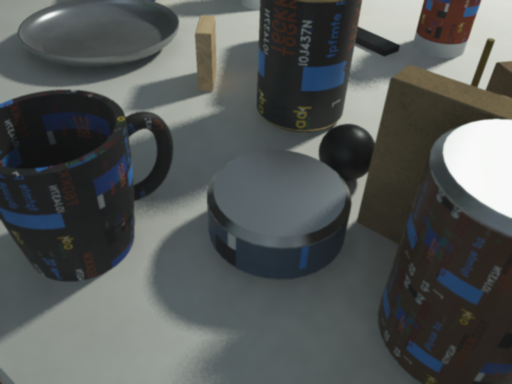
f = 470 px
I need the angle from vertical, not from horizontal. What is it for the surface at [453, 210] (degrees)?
0
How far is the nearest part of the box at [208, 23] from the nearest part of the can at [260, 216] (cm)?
13.8
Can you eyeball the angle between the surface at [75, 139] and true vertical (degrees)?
3
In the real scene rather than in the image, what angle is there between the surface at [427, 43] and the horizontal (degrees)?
89
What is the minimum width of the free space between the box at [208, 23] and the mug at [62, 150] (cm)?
14.3
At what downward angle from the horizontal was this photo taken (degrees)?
41
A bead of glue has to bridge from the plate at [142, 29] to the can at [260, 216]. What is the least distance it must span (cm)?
19.7
